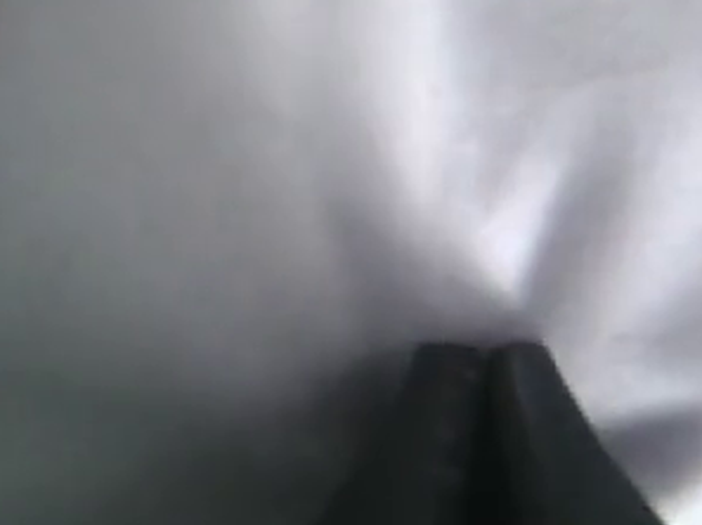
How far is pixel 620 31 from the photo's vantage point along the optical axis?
0.122 metres

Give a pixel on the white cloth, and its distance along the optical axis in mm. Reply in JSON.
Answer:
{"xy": [622, 65], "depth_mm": 122}

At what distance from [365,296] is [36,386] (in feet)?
0.100

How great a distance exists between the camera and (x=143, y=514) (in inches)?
4.39

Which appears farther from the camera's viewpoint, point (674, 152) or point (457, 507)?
point (674, 152)

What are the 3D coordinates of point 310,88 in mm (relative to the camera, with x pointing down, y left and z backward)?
(-17, 4, -114)

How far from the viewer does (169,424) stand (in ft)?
0.367

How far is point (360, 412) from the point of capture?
4.63 inches

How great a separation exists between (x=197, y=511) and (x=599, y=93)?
0.188 ft

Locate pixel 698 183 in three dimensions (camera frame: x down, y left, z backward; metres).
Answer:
(-0.008, -0.037, -0.123)

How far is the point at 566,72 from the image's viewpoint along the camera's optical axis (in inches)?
4.77

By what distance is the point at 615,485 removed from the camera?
0.297 feet

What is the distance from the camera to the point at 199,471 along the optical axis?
11.3 cm

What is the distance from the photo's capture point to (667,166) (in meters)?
0.122

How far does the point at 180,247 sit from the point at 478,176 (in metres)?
0.031

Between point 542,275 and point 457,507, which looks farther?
point 542,275
